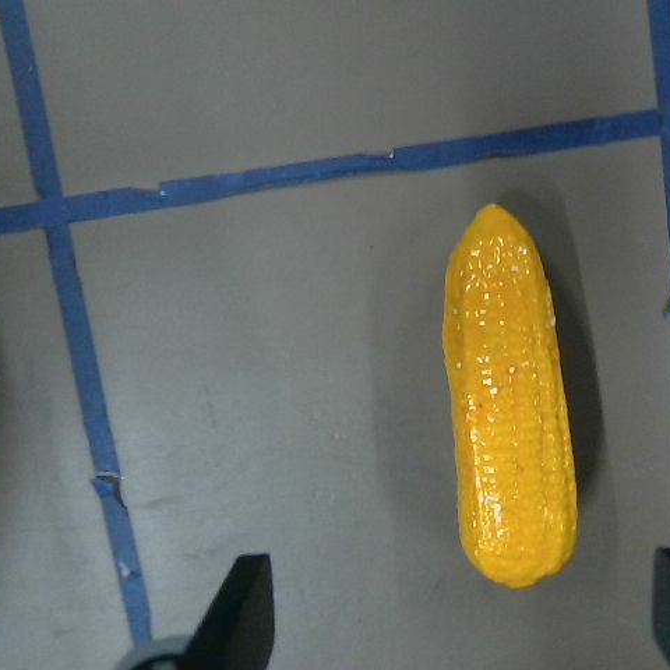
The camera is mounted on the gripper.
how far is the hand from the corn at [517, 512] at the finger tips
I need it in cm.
6.5 cm
